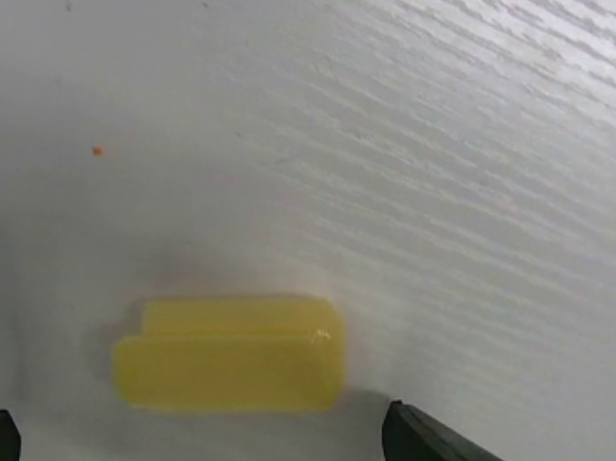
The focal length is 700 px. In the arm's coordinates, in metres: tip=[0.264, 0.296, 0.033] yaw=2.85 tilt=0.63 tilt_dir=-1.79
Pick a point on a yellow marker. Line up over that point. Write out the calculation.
Yellow marker: at (268, 354)
Where the gripper would land: (201, 415)
Offset right in the picture: about 0.015 m
Offset up in the picture: about 0.017 m
Picture right, in the arm's axes = (cos(yaw), sin(yaw)) = (cos(2.85), sin(2.85)) = (-0.958, 0.287)
Picture up, in the arm's axes = (-sin(yaw), cos(yaw)) = (-0.287, -0.958)
Move = offset right * picture right + offset up * picture up = 0.015 * (-0.958, 0.287) + 0.017 * (-0.287, -0.958) = (-0.019, -0.012) m
New position = tip + move = (0.264, 0.296) + (-0.019, -0.012) = (0.245, 0.284) m
Length of the move = sqrt((-0.019)^2 + (-0.012)^2) = 0.022 m
Lined up before the move (within 0.02 m)? 0.022 >= 0.02, so no
